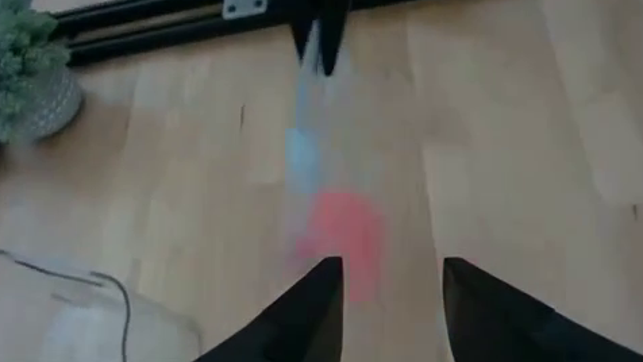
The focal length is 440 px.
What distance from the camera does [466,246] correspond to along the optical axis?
0.332 metres

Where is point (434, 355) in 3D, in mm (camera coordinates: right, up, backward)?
(81, -126, -303)

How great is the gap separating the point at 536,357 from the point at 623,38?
0.430 metres

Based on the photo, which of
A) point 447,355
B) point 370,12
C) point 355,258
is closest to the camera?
point 447,355

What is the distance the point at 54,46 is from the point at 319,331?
0.481 meters

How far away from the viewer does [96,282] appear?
0.406m

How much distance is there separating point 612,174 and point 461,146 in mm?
120

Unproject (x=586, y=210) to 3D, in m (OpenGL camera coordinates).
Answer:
(0.204, -0.022, -0.321)

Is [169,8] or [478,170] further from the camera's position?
[169,8]

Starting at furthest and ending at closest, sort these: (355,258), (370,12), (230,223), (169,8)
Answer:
(169,8), (370,12), (230,223), (355,258)

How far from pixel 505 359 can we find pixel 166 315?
1.162 ft

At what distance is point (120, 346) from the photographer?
371mm

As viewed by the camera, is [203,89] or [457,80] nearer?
[457,80]

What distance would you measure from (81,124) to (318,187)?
0.958ft

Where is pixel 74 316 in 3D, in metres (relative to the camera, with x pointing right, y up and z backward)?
(-0.218, -0.121, -0.396)

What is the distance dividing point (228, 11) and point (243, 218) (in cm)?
24.0

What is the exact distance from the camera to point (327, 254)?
35.9 cm

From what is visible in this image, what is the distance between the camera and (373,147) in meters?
0.394

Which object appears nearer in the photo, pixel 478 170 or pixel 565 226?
pixel 565 226

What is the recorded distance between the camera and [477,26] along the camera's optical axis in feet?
1.398

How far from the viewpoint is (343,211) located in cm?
37.3

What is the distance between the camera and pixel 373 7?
472 mm

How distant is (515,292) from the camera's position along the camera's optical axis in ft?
0.268
